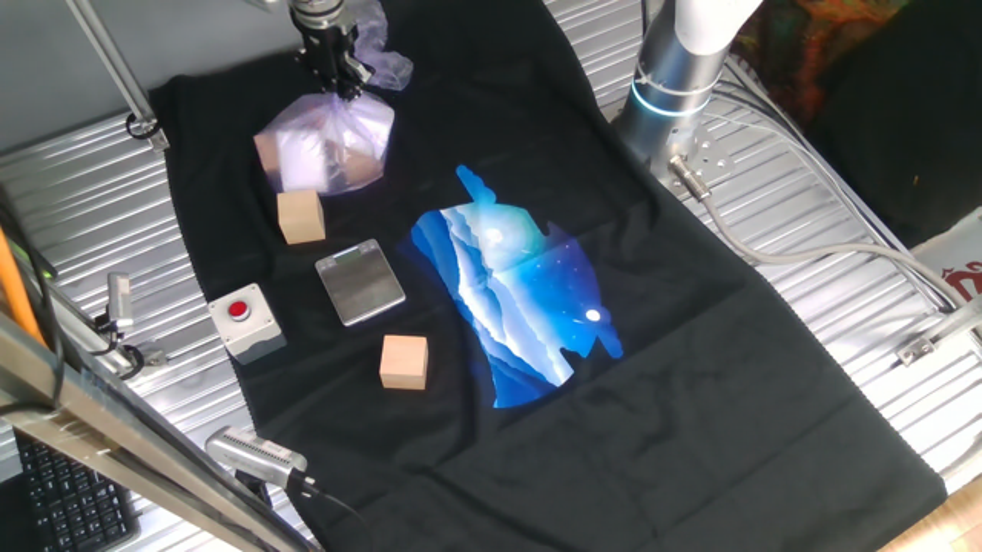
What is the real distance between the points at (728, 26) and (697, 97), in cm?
13.6
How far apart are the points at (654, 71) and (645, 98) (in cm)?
5.9
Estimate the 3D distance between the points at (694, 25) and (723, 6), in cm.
4.1
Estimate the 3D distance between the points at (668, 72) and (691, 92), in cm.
5.3
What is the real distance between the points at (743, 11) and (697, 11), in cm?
6.6
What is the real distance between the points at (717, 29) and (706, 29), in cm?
1.6
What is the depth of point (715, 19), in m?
0.917
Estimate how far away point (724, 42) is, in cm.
96.8
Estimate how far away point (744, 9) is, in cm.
91.4
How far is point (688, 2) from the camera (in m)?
0.891
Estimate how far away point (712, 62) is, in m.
0.997
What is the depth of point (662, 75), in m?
1.028
